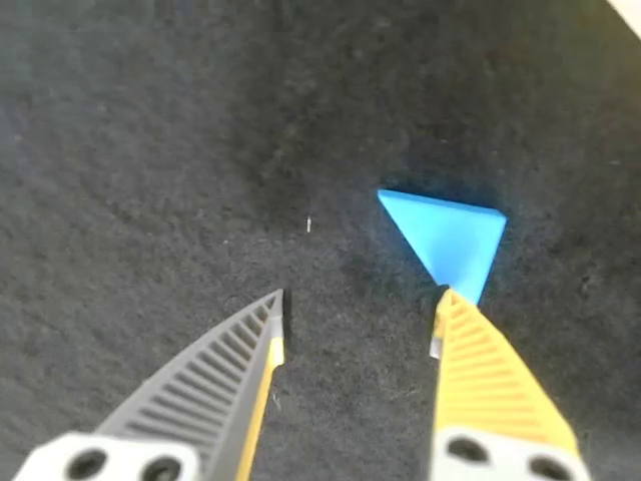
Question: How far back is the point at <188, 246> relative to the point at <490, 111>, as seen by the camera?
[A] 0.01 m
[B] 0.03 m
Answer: [B]

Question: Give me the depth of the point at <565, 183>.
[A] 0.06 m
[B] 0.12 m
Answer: [B]

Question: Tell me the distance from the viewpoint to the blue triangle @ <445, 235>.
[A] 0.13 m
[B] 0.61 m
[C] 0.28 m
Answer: [A]

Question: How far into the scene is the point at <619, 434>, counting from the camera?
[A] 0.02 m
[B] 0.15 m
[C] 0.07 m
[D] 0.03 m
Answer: [B]

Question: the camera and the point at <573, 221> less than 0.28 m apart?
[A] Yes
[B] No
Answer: [A]

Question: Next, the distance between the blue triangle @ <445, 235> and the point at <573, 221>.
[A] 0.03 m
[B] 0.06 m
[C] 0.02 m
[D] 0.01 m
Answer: [A]

